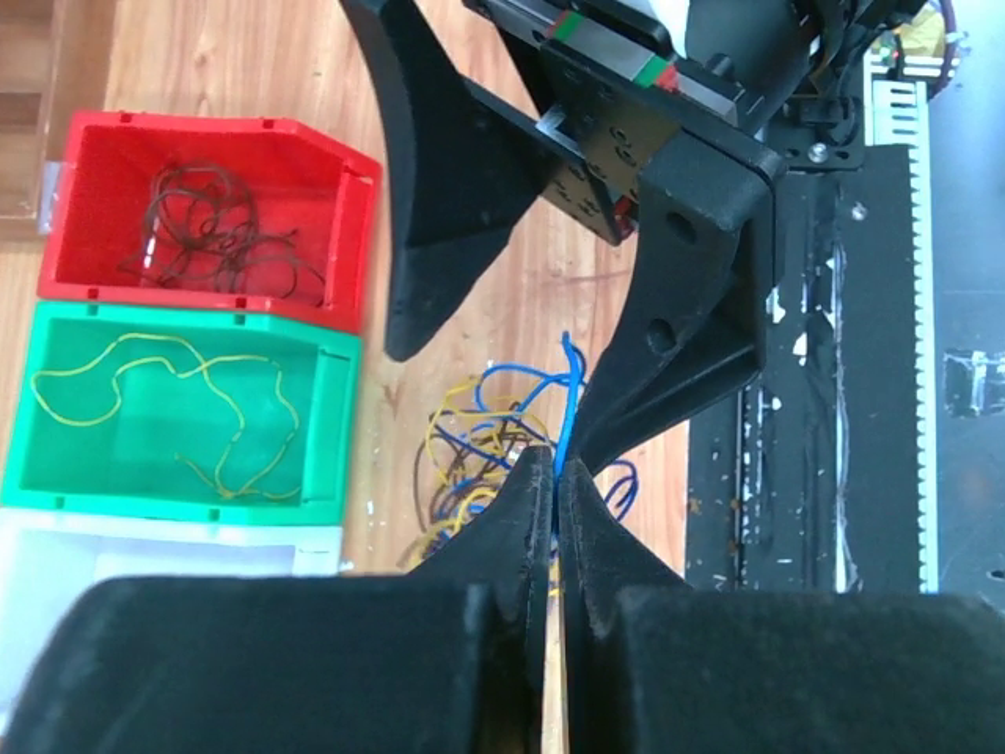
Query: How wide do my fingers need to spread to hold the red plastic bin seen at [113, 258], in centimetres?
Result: Maybe 11.9 centimetres.
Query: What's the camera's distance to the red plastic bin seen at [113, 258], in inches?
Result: It's about 17.2 inches away.
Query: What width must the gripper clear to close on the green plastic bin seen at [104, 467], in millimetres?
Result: 119 millimetres
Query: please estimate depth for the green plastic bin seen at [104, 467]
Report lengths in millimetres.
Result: It's about 445 millimetres away.
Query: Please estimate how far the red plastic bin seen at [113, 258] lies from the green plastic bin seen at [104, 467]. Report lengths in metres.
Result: Around 0.138 metres, point to point.
